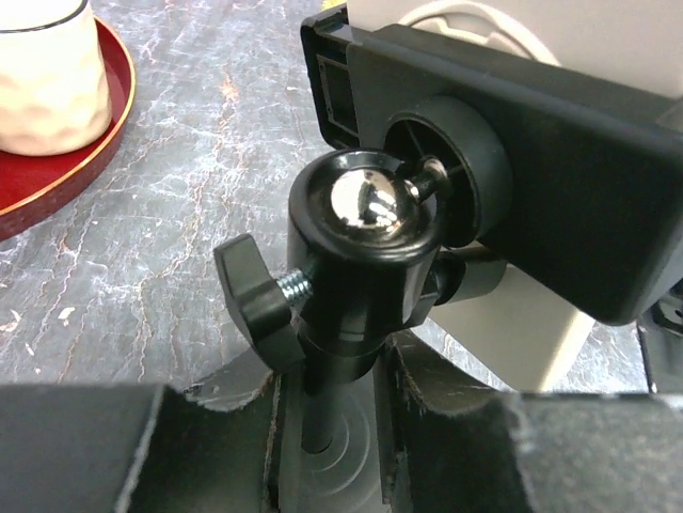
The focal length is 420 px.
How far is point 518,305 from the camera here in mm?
110

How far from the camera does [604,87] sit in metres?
0.064

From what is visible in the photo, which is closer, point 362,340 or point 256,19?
point 362,340

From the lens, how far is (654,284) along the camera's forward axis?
0.068 meters

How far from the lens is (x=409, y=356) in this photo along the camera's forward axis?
3.69 inches

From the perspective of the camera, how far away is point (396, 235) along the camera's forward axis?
0.232 feet

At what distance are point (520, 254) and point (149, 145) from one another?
29.8 centimetres

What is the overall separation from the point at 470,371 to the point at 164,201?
0.739 ft

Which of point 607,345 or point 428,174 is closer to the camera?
point 428,174

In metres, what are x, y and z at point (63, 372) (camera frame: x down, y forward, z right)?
(0.056, 0.205, -0.140)

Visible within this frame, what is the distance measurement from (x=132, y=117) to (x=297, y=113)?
5.14 inches

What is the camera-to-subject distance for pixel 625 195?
61 mm

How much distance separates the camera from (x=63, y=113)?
0.829 feet

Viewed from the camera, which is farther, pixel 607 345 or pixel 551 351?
pixel 607 345

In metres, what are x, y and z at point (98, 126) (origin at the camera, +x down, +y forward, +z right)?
(-0.089, 0.280, -0.168)

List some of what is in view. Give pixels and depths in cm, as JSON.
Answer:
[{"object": "ball joint", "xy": [363, 214], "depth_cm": 7.2}]

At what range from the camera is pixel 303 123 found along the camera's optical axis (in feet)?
1.177

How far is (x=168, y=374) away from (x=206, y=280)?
0.060m
